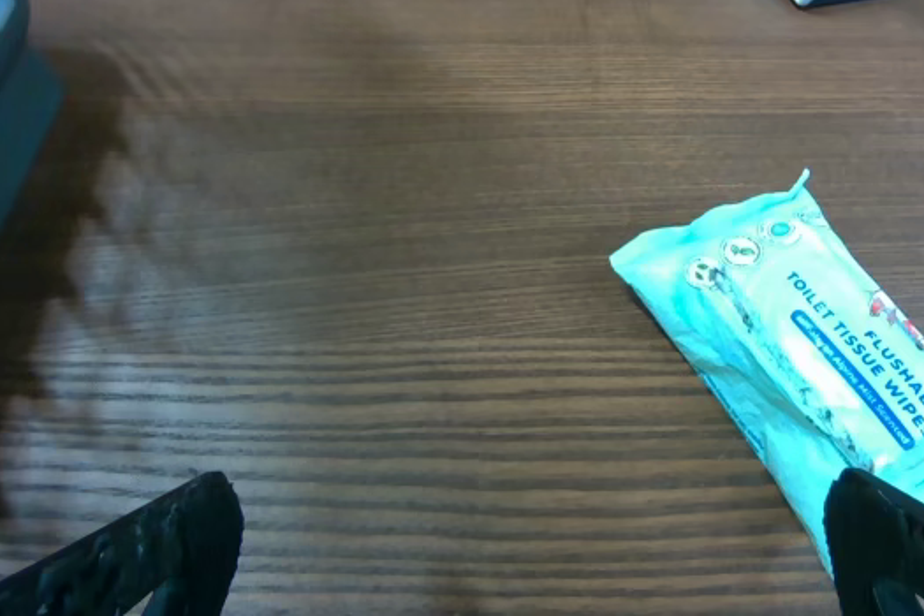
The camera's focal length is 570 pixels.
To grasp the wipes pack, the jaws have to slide right.
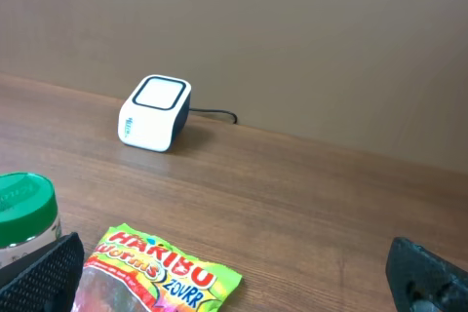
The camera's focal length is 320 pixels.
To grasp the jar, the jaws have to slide left.
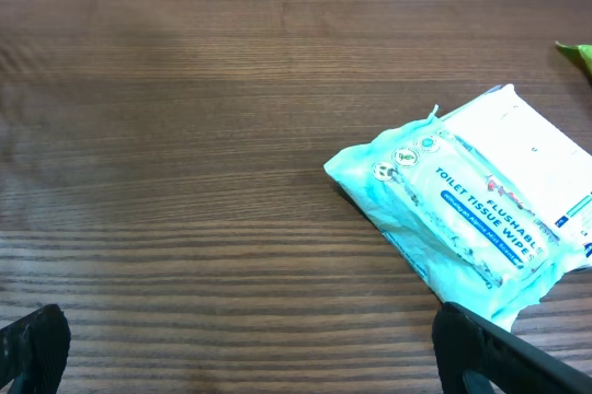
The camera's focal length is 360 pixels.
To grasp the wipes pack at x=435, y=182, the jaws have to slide right.
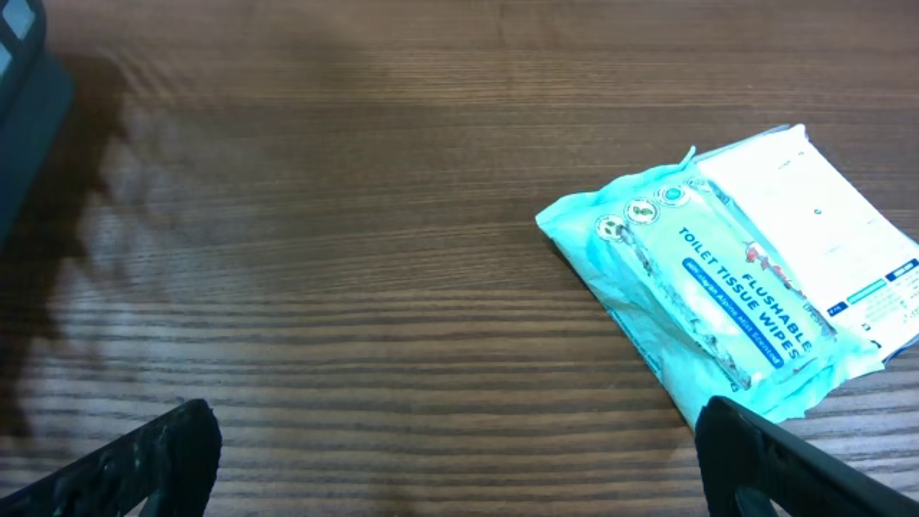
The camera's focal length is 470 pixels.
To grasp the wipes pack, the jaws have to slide right.
